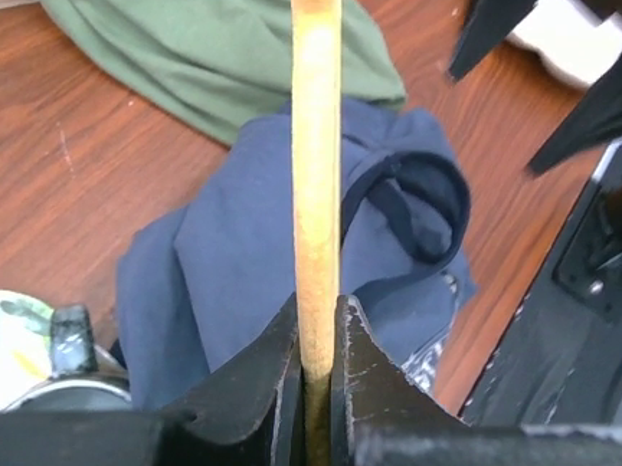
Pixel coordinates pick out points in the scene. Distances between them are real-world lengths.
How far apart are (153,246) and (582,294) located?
35.7cm

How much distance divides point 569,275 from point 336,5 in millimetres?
459

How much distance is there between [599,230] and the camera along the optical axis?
0.50 metres

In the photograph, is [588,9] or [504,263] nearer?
[588,9]

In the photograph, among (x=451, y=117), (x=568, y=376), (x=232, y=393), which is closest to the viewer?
(x=232, y=393)

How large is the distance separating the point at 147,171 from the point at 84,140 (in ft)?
0.16

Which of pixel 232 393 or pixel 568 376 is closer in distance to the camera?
pixel 232 393

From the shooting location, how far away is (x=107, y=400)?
276 mm

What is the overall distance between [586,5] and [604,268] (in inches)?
11.23

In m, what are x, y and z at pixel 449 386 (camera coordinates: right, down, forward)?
(0.105, 0.115, 0.417)

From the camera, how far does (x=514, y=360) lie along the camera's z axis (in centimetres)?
43.7

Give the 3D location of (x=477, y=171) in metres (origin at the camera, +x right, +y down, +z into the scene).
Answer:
(0.151, -0.055, 0.497)

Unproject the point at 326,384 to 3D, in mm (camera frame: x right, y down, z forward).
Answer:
(3, 25, 95)

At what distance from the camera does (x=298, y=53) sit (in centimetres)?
8.1

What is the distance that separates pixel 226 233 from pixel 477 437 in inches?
12.62

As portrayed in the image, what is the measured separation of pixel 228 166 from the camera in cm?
37.0

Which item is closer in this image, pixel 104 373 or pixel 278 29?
pixel 104 373

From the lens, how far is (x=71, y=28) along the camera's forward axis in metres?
0.41

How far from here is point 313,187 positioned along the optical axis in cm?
8.7

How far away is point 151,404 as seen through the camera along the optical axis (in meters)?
0.28

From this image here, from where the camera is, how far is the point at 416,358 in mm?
345

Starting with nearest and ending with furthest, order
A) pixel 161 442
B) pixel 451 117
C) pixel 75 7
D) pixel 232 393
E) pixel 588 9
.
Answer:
pixel 161 442 → pixel 232 393 → pixel 588 9 → pixel 75 7 → pixel 451 117

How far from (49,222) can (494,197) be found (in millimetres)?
355
